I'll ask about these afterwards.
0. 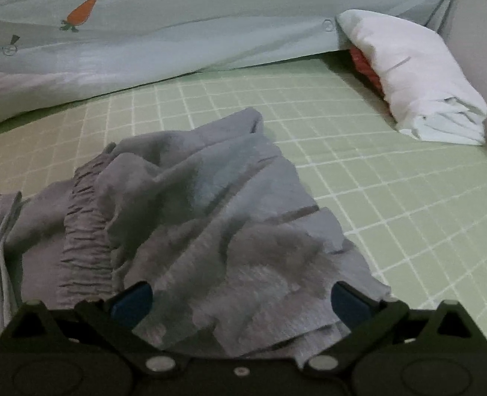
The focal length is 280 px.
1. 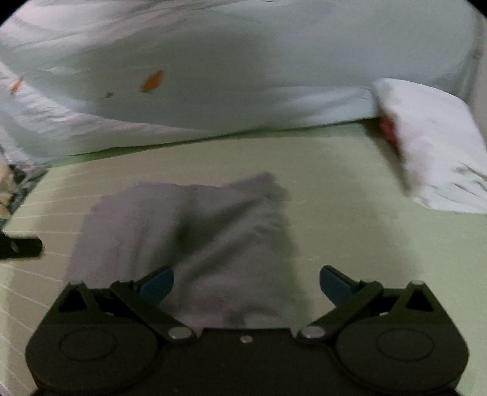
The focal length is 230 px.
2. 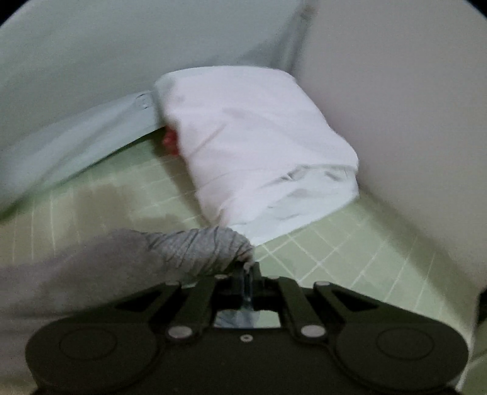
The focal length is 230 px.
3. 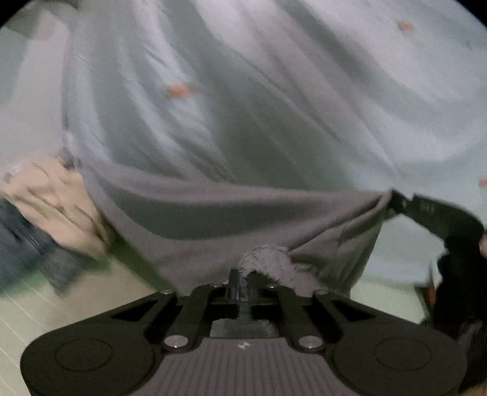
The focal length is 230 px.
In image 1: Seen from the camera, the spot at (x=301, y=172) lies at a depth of 36.7 centimeters.
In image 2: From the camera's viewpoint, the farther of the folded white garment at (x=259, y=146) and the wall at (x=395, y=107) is the wall.
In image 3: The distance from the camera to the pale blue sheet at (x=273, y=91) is 35.4 centimeters.
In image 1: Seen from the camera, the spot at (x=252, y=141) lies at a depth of 45.0 centimeters.
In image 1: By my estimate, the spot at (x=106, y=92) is 36.6 centimeters from the camera.
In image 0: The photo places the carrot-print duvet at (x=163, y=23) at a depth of 35.3 centimeters.
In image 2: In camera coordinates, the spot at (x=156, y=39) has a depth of 23.8 centimeters.
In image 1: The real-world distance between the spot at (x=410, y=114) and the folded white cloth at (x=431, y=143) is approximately 8.0 centimeters.
